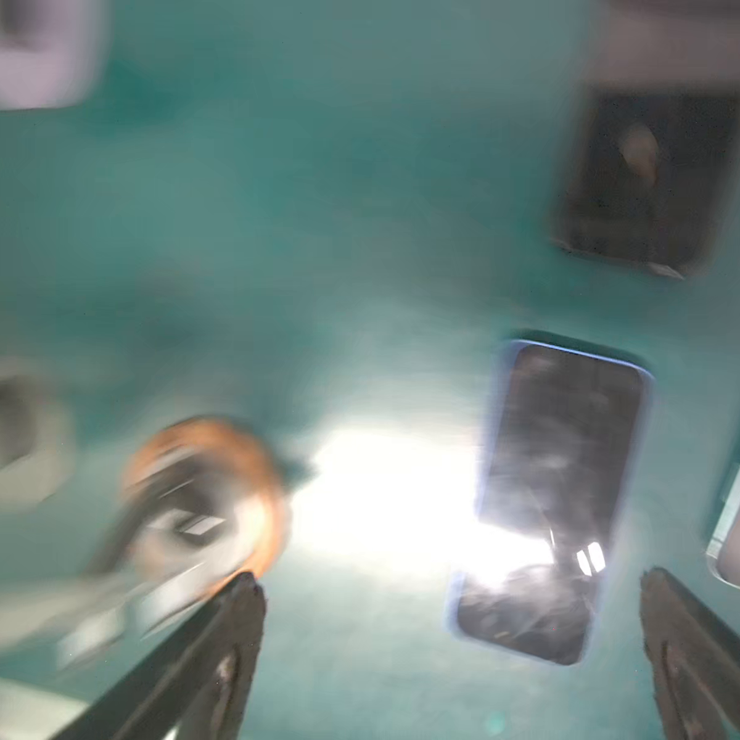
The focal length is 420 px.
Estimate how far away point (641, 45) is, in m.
0.19
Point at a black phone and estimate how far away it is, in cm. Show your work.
Pixel: (679, 57)
Edge pixels: (584, 103), (739, 142)
Apparent span = √((739 - 584)² + (142 - 103)²) = 160 px
True span ≈ 7.0 cm
Depth = focal length × true span / apparent span = 420 × 7.0 / 160 = 18.4 cm
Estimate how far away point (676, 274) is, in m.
0.19
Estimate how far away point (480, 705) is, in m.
0.23
